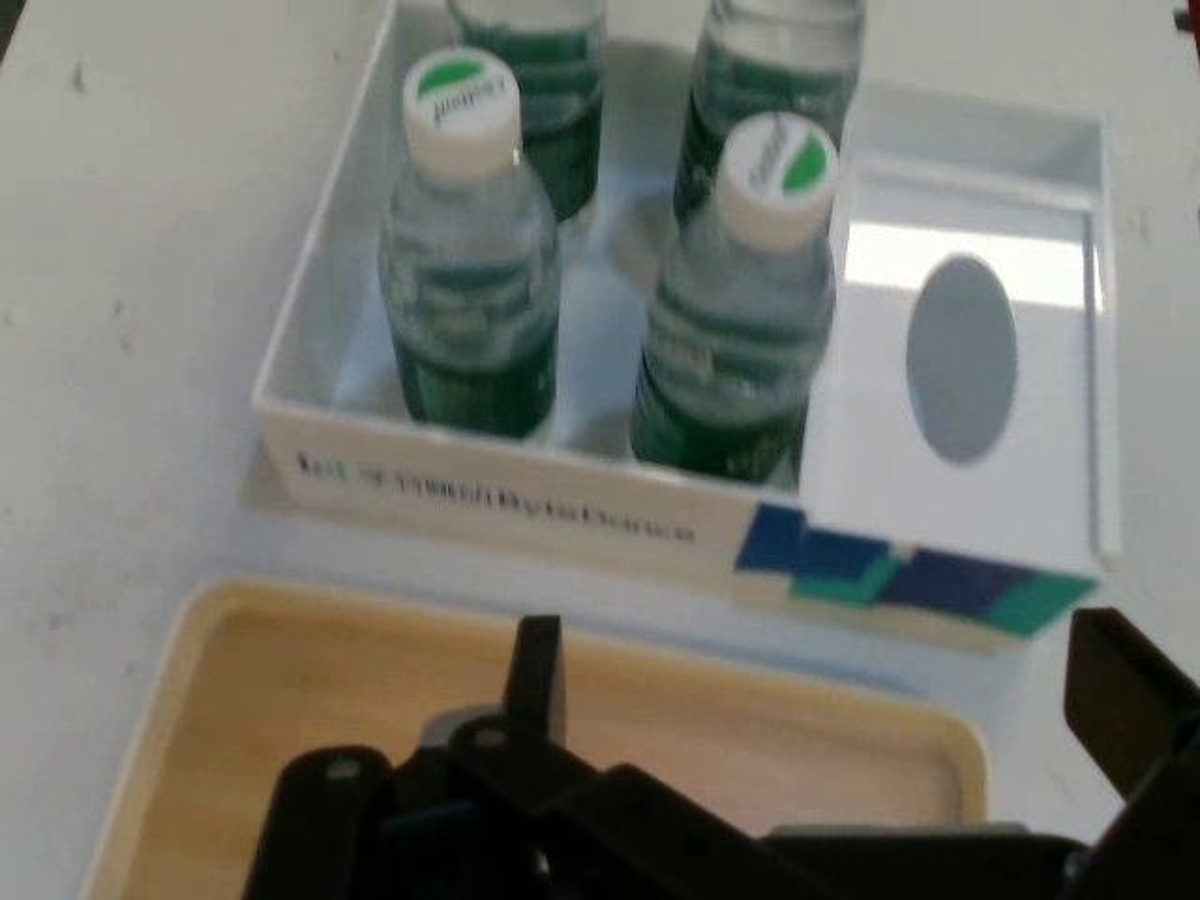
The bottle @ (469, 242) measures 5.4 cm across.
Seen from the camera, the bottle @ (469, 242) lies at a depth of 33.8 cm.
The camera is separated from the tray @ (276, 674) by 43.1 cm.
